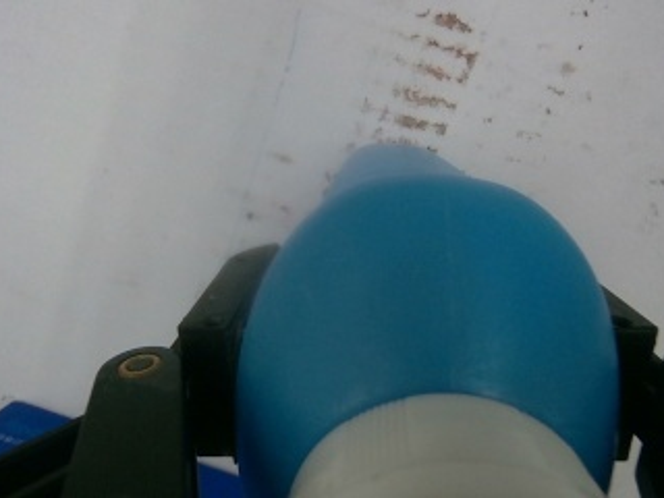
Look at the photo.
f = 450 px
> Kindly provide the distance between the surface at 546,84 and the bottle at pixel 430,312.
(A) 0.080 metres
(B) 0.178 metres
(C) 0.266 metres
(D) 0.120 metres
B
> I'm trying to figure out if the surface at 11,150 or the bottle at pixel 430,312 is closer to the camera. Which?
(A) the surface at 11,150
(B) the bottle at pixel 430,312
B
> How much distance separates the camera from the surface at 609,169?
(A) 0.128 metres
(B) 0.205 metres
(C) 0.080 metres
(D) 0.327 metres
B
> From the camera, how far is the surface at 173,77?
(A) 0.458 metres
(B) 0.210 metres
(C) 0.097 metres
B
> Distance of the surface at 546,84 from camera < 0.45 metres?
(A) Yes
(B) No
A
